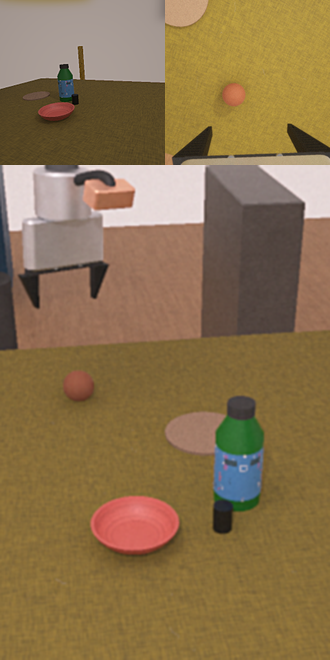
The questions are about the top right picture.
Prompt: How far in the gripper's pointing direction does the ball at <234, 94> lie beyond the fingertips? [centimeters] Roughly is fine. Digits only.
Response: 10

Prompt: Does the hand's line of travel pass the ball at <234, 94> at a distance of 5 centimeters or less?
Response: yes

